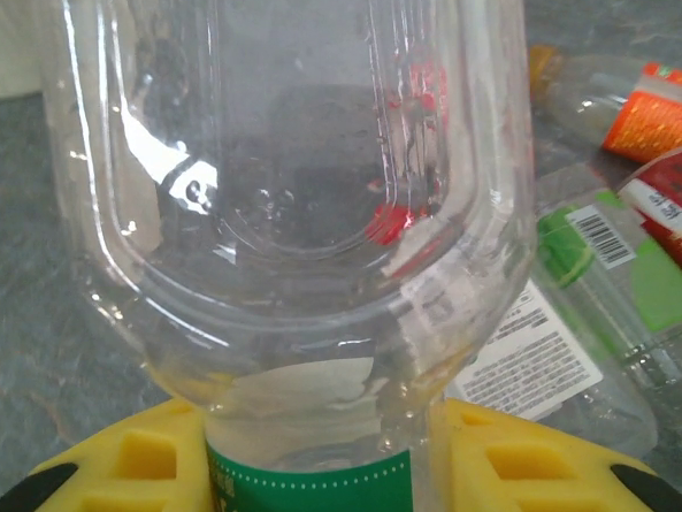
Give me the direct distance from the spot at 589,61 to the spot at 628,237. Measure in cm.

15.8 cm

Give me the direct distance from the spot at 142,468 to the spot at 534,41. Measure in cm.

42.5 cm

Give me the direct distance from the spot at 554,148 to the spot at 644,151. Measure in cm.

5.8 cm

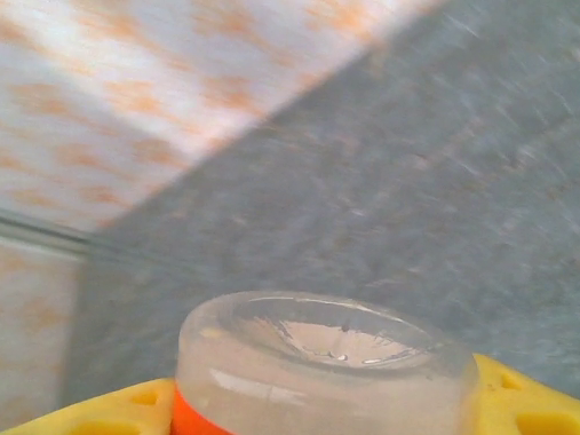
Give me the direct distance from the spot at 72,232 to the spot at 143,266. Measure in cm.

24.4 cm

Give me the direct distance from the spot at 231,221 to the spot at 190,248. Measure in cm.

6.9 cm

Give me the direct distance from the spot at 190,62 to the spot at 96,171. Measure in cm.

23.7 cm

